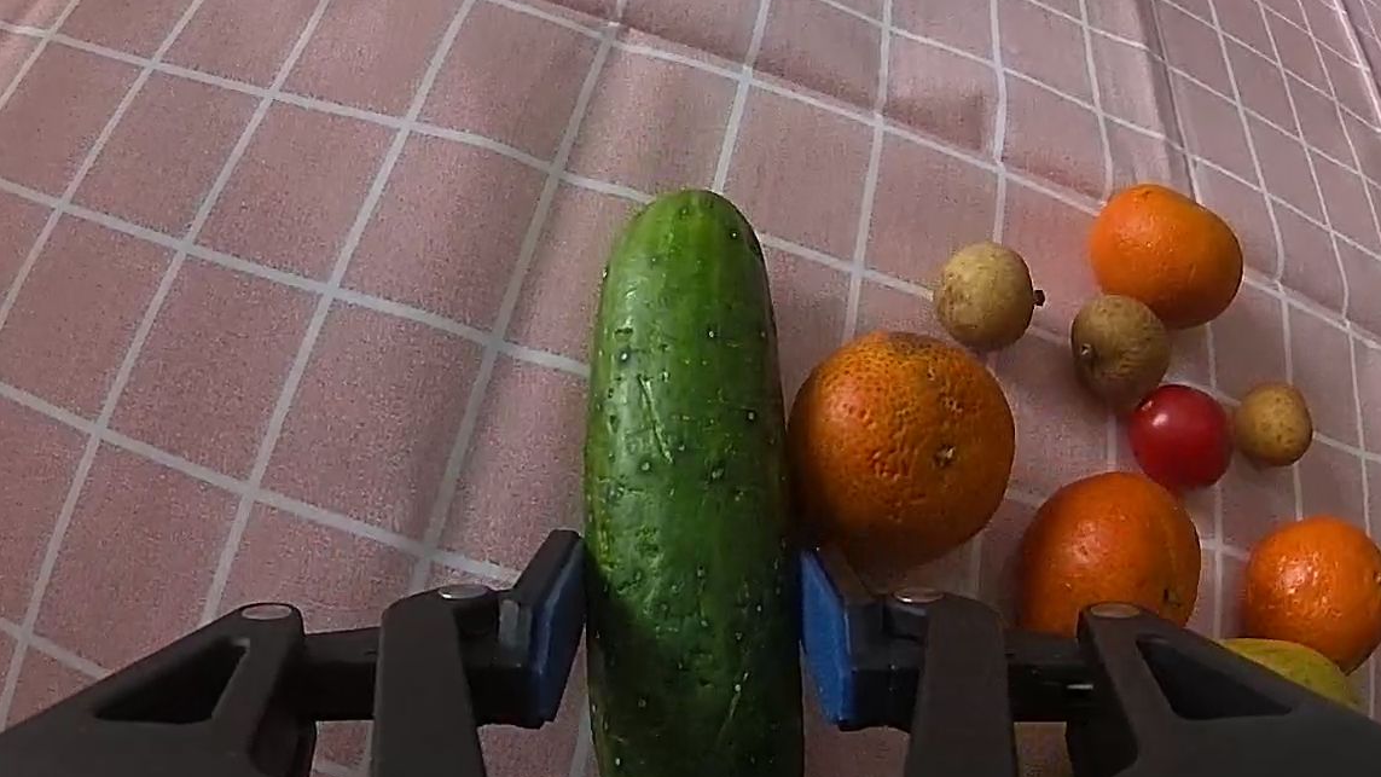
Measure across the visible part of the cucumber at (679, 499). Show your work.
True size ≈ 3.2 cm
Endpoints: (585, 504), (786, 495)
Apparent size = √((786 - 585)² + (504 - 495)²) = 201 px
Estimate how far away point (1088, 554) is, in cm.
16.5
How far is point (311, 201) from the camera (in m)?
0.190
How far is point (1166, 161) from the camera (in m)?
0.265
